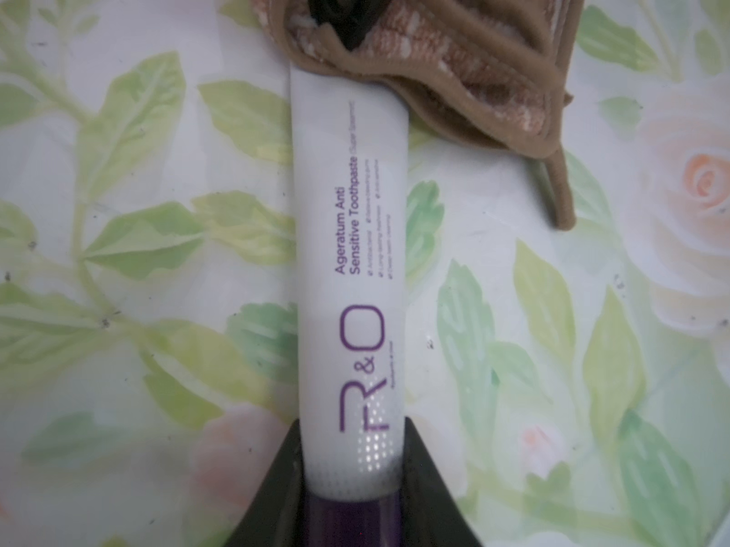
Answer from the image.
please estimate depth for point 205,99
Give it in millimetres. No need to be exact. -> Approximately 107 millimetres
What's the camera's distance to the cloth at 472,71, in millimetres? No need to be exact. -> Approximately 102 millimetres
how far the cloth at 472,71 from point 205,99
Give it in millimetres. No need to be exact. -> Approximately 93 millimetres
Estimate the camera's range to the tube at 349,265. Give it in millimetres. No need to be exact. -> Approximately 91 millimetres
How big is the depth gap between point 676,184 and point 74,162, in millimetres? No need to be exact. -> Approximately 37 millimetres
